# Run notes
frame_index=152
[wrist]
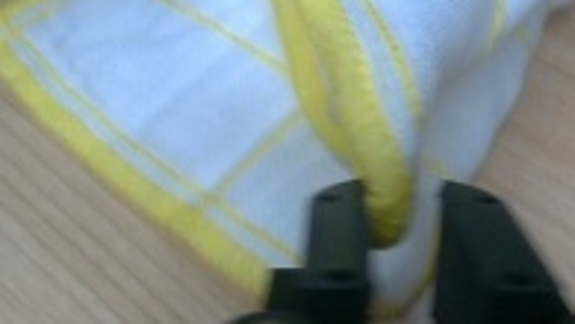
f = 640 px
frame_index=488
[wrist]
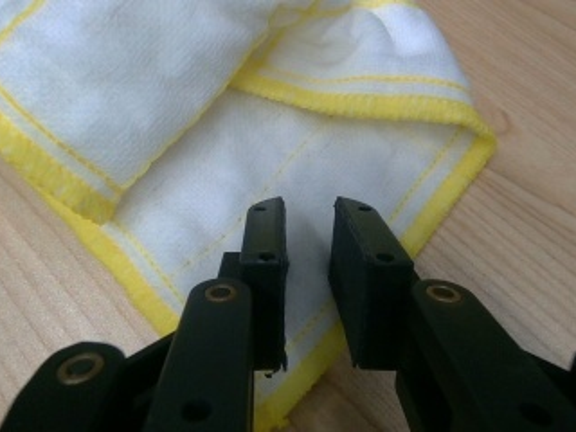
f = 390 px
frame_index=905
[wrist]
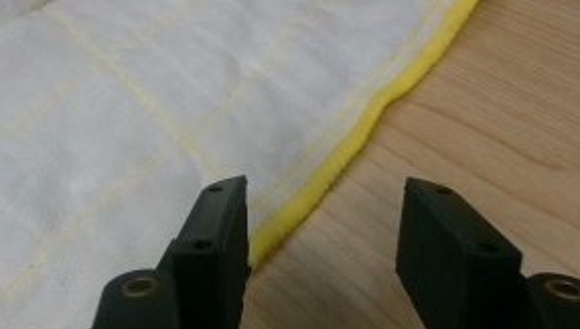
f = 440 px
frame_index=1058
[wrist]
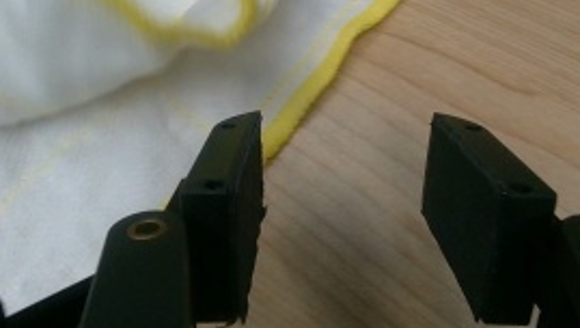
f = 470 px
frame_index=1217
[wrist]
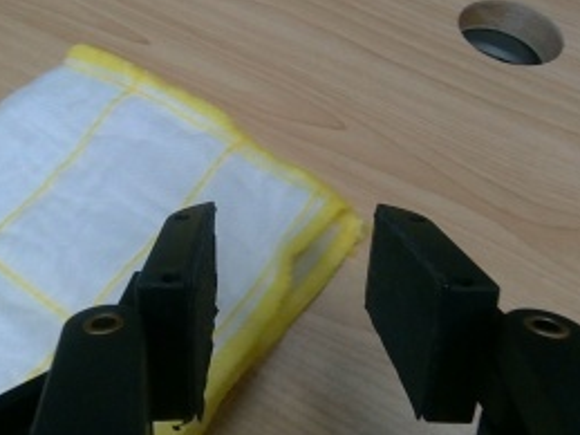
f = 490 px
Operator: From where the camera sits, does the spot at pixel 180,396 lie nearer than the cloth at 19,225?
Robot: Yes
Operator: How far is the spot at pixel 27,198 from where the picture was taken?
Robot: 15.3 centimeters
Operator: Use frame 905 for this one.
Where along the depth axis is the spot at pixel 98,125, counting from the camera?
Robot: 14.5 centimeters
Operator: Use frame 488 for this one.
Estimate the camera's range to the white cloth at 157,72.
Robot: 10.8 centimeters
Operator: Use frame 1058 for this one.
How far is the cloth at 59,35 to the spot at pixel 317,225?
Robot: 8.5 centimeters
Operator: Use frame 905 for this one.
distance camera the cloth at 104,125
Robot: 14.5 centimeters
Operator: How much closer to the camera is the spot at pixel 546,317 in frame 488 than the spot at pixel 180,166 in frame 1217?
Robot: 6.2 centimeters
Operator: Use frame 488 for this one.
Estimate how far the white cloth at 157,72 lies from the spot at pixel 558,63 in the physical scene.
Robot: 13.4 centimeters
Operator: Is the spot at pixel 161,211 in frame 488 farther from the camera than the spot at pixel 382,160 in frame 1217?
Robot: No
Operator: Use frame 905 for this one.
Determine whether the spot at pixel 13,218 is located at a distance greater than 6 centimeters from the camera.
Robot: Yes
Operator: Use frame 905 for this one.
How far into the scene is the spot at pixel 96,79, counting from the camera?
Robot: 15.5 centimeters
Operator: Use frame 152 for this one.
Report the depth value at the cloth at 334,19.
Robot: 11.2 centimeters
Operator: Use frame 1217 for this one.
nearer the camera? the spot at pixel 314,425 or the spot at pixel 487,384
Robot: The spot at pixel 487,384
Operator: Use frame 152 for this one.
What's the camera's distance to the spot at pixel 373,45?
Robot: 10.6 centimeters
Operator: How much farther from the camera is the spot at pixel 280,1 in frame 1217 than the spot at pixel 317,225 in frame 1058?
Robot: 12.3 centimeters
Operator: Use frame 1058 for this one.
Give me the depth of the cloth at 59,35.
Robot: 12.4 centimeters
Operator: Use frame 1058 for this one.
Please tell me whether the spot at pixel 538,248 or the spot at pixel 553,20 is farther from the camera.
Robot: The spot at pixel 553,20
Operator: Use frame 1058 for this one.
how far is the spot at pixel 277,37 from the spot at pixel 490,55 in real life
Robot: 6.7 centimeters
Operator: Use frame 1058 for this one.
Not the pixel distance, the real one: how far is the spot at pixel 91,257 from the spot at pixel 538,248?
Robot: 10.0 centimeters
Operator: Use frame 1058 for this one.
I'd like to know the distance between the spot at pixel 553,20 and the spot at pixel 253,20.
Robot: 9.6 centimeters
